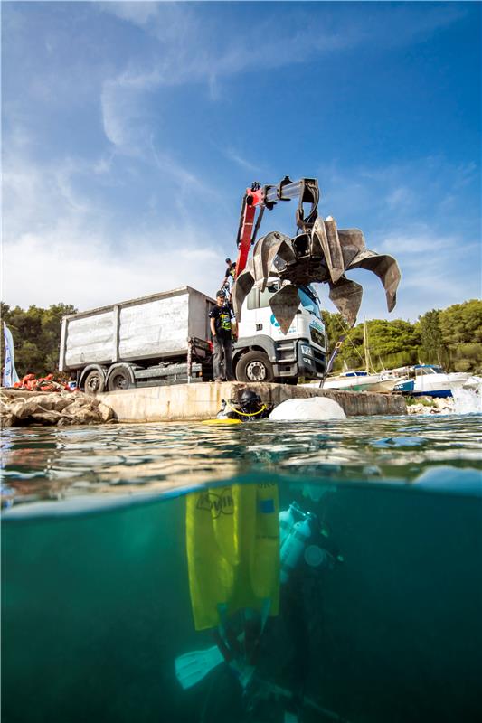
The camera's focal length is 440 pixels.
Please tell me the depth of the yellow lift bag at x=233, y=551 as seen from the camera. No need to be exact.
2.42 m
